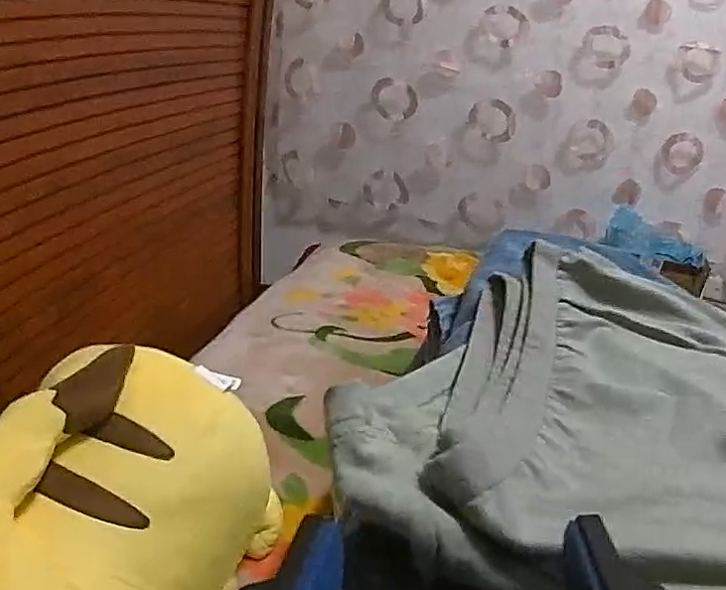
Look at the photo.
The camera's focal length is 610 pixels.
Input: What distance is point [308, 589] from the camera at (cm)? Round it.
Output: 9
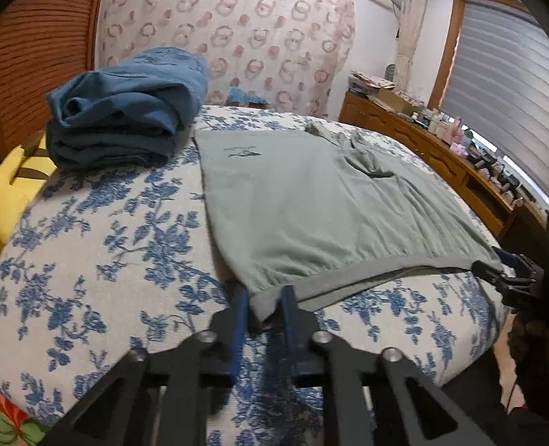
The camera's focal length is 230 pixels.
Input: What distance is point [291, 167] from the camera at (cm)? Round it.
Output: 25
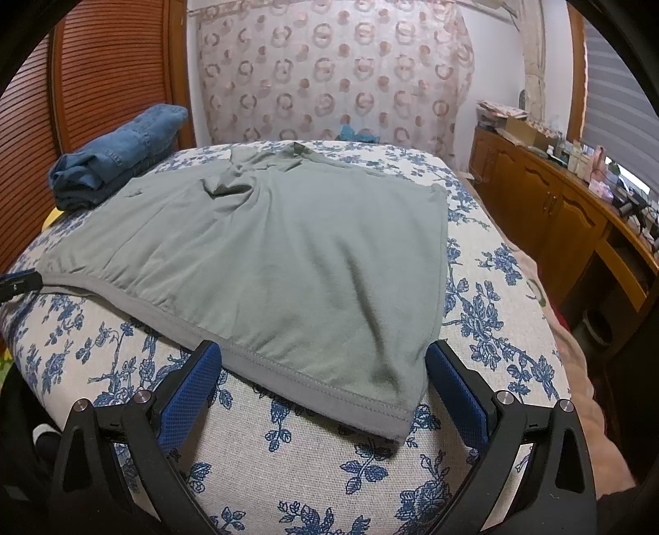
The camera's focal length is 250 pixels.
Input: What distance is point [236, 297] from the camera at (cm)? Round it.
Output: 14
